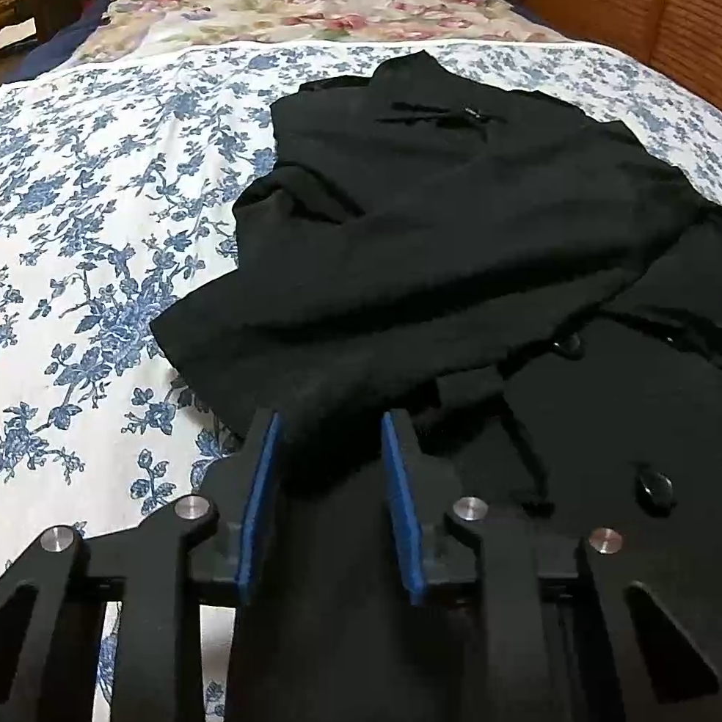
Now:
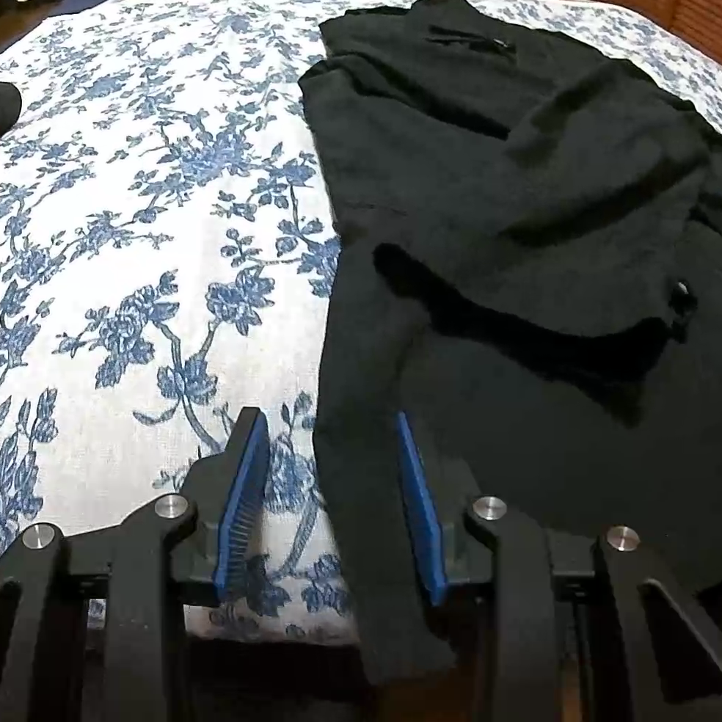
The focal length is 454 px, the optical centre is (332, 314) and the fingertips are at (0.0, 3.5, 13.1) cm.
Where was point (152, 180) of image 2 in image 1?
[69, 357]
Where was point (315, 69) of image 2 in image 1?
[253, 191]
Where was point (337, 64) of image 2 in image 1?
[277, 183]
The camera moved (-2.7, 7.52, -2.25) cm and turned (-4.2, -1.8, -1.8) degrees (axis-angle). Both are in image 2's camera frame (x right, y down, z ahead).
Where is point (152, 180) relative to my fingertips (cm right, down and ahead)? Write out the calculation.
Same point in image 1: (69, 357)
Lens distortion: too large to triangulate
Depth: about 22.3 cm
Right of the camera: about -9.7 cm
Down from the camera: about -7.2 cm
From the fingertips = (right, down, depth) - fingertips = (-9.7, -7.2, 22.3) - (0.0, 3.5, 13.1) = (-9.7, -10.7, 9.2) cm
Would the fingertips close on that exact spot? no
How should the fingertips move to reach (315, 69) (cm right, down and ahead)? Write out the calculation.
Same point in image 1: (253, 191)
Lens distortion: too large to triangulate
Depth: about 28.8 cm
Right of the camera: about -1.2 cm
Down from the camera: about -17.4 cm
From the fingertips = (right, down, depth) - fingertips = (-1.2, -17.4, 28.8) - (0.0, 3.5, 13.1) = (-1.2, -20.9, 15.7) cm
Would the fingertips close on that exact spot? no
